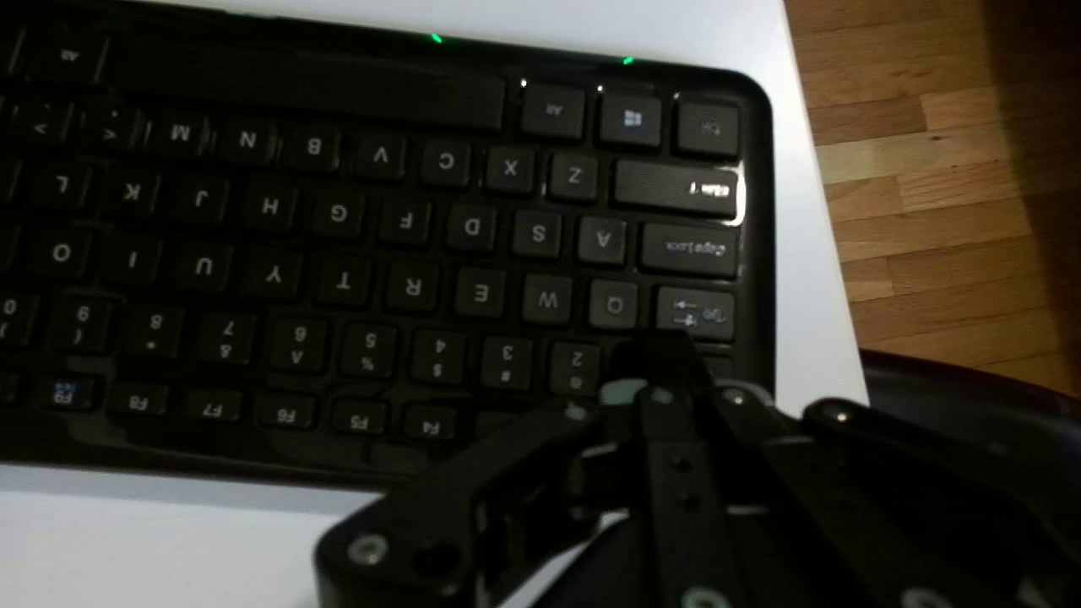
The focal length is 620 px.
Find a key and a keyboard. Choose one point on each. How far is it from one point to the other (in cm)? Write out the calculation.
Key: pixel (685, 250), depth: about 18.0 cm
Keyboard: pixel (355, 226), depth: about 17.5 cm
Gap across the image: about 9.4 cm
Depth gap = 18.0 - 17.5 = 0.5 cm
Straight-line distance = sqrt(gap across the image^2 + depth gap^2) = sqrt(9.4^2 + 0.5^2) = 9.4 cm
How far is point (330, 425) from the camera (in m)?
0.166
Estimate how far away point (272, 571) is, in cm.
17.9
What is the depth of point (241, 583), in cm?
17.8
